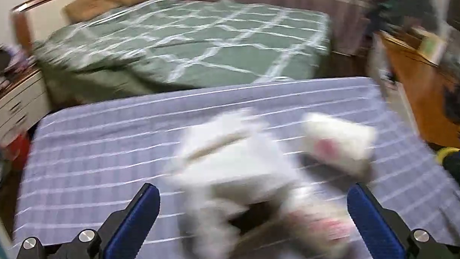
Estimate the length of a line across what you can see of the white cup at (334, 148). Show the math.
Real span ~ 5.9 cm
Edges: (330, 166), (343, 119)
Apparent span = sqrt((343 - 330)**2 + (166 - 119)**2) = 49 px
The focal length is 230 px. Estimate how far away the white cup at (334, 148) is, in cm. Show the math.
Distance from the camera = focal length * real span / apparent span = 230 * 5.9 / 49 = 27.7 cm
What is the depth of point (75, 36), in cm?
129.3
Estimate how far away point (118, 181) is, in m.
0.25
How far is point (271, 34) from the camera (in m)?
1.27
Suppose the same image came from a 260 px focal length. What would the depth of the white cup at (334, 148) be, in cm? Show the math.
Distance from the camera = focal length * real span / apparent span = 260 * 5.9 / 49 = 31.3 cm
